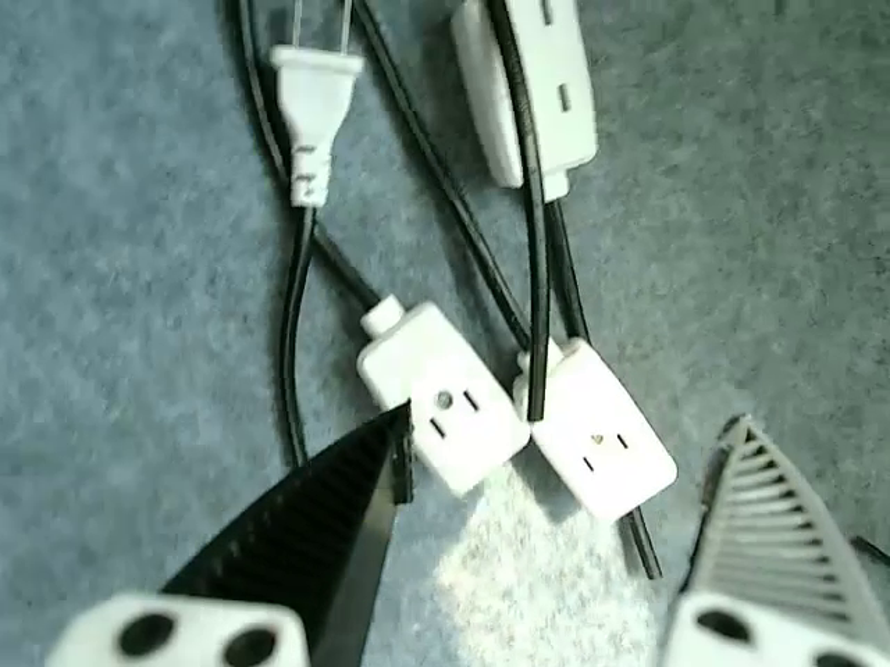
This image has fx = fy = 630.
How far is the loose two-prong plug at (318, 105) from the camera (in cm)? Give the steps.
Actual size ≈ 1.8 cm
Endpoints: (278, 95), (347, 113)
Size in the image = √((347 - 278)² + (113 - 95)²) = 71 px
Depth = focal length · actual size / size in the image = 630 · 1.8 / 71 = 16.0 cm
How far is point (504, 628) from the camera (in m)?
0.222
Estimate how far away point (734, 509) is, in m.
0.094
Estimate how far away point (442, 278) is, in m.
0.196
